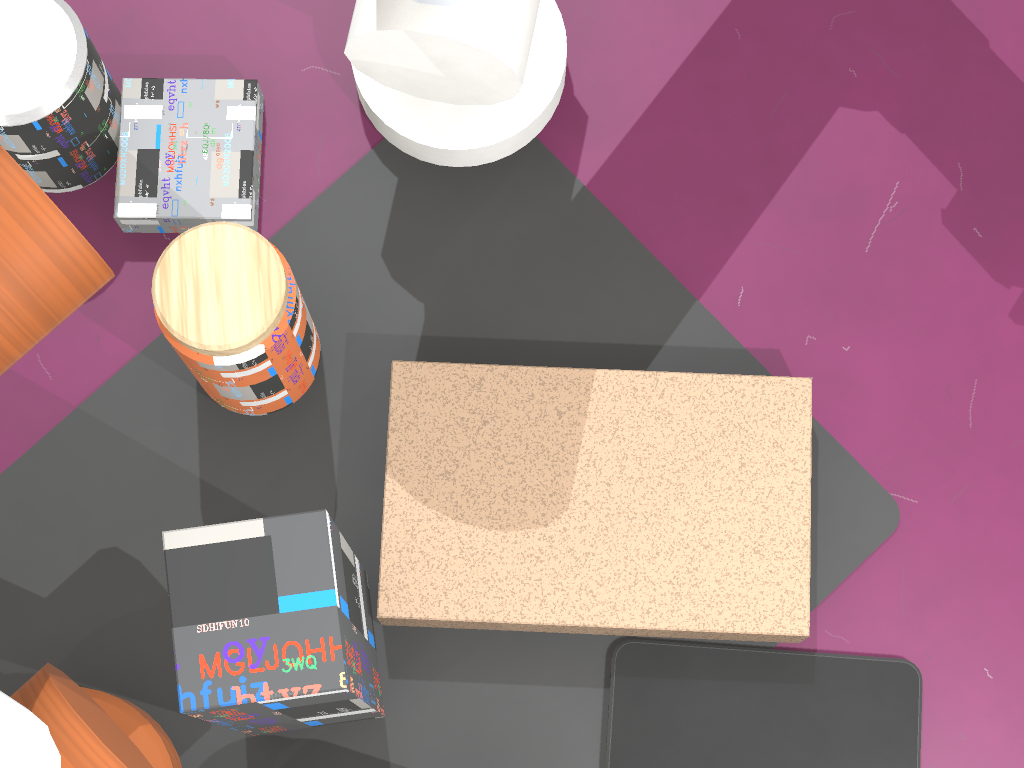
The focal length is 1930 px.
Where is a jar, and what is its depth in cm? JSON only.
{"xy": [236, 317], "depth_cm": 87.3}
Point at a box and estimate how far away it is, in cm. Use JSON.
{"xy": [597, 502], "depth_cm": 95.3}
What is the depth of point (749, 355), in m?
1.01
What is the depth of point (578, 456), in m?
0.96
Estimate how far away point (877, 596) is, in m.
0.98
